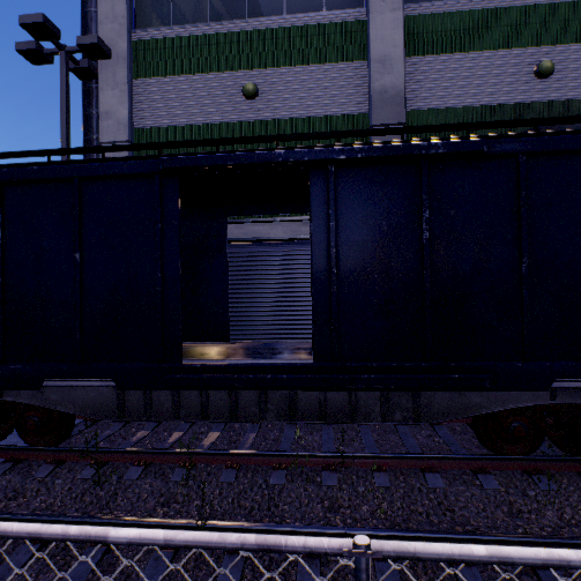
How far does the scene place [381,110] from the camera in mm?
10367

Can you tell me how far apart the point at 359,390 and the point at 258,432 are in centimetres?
303

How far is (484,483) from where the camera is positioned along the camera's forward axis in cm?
523

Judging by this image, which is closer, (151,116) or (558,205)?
(558,205)

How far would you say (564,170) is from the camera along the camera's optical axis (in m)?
5.23

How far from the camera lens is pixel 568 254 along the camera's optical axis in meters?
5.20

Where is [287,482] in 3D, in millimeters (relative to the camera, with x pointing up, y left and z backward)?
(-2836, 52, -5424)

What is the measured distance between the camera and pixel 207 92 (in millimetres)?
11043

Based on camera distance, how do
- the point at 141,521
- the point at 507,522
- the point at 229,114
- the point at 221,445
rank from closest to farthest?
the point at 141,521 → the point at 507,522 → the point at 221,445 → the point at 229,114

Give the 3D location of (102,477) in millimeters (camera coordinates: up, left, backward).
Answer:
(-2905, 2921, -5670)

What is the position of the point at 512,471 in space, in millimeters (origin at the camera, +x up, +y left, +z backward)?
(-2742, -3351, -5574)

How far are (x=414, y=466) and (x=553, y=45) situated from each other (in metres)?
11.7

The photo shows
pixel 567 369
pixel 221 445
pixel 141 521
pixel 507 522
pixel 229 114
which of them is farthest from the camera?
pixel 229 114

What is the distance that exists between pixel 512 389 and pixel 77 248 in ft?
22.3

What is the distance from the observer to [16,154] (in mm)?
6368

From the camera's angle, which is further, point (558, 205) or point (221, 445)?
point (221, 445)

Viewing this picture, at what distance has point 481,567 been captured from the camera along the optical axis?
364 cm

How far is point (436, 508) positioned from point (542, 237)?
3978mm

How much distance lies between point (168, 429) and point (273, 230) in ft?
19.5

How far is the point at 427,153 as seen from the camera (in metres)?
5.24

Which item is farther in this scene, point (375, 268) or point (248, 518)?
point (375, 268)

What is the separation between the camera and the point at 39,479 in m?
5.66

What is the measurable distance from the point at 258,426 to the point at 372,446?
2.38 m
